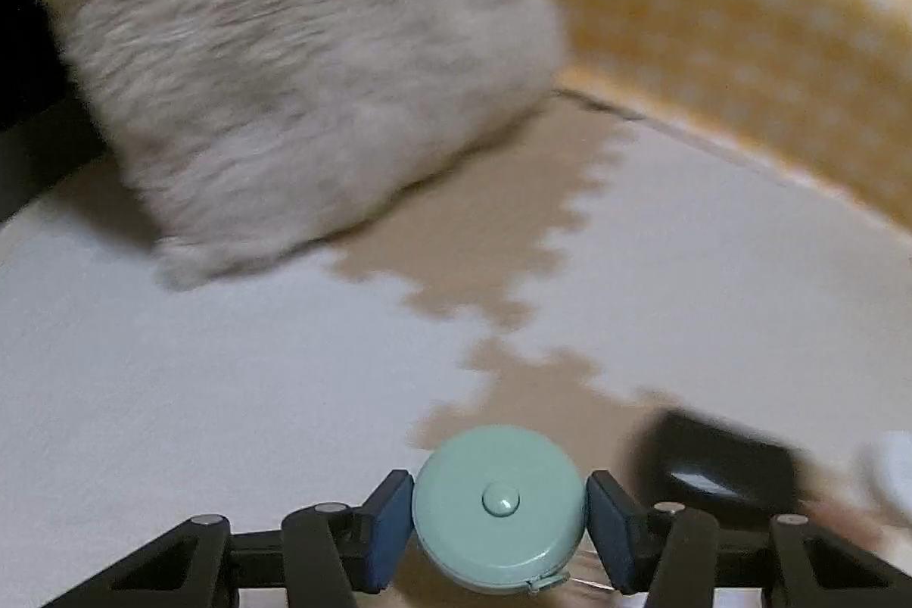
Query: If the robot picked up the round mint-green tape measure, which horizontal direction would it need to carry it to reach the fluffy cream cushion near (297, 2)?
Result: left
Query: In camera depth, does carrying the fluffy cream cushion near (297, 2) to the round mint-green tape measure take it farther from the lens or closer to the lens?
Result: closer
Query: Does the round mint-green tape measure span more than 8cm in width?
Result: no
